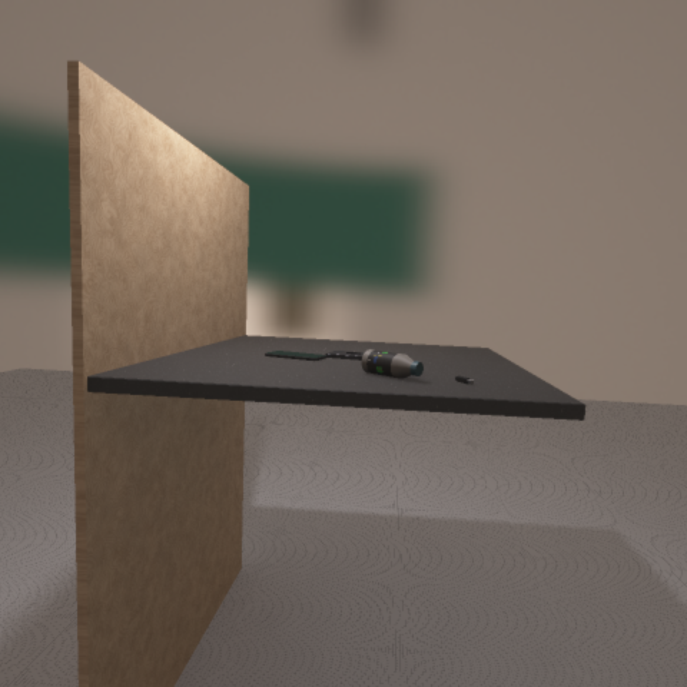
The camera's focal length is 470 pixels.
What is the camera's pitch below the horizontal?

6 degrees.

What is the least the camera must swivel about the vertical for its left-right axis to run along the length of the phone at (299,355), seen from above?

22 degrees.

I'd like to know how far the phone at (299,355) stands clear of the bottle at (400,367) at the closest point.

191 millimeters.

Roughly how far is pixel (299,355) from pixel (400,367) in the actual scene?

347 millimeters.

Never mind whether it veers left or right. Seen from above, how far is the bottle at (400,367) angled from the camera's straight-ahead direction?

47 degrees.

